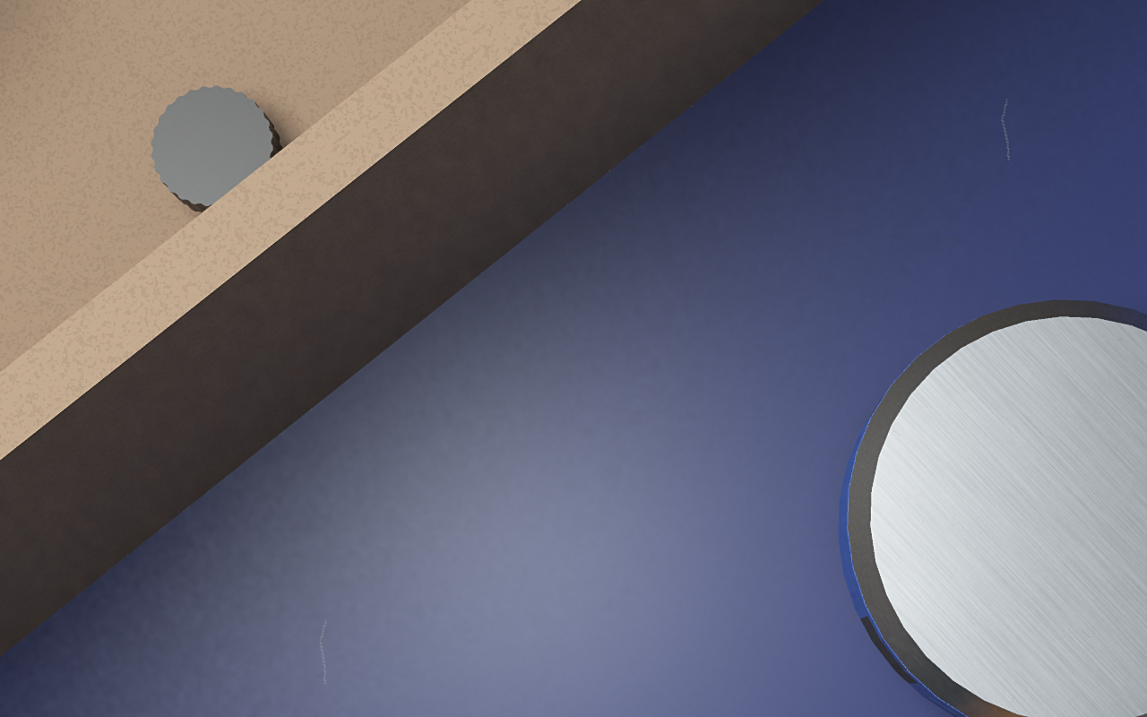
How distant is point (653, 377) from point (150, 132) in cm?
11.9

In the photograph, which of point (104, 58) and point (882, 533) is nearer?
point (882, 533)

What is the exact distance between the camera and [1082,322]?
0.423 meters

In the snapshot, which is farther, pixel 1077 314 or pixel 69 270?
pixel 69 270

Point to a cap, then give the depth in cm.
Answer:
(211, 144), 45.7 cm

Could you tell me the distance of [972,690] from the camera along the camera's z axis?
41.4 centimetres

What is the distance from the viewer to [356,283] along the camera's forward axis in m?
0.401

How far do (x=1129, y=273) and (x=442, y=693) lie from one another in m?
0.166

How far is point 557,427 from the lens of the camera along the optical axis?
46.0cm

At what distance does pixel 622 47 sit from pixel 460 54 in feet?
0.164

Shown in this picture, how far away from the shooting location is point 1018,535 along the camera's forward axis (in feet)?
1.369

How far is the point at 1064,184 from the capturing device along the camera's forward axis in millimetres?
462

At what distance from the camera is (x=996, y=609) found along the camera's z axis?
416mm

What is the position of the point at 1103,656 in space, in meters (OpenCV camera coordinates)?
(0.099, 0.056, 0.413)

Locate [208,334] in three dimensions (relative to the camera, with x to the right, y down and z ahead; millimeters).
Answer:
(-60, -4, 363)

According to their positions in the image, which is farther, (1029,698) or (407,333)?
(407,333)

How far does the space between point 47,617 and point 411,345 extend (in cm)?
9.4

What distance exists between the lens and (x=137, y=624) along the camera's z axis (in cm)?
45.9
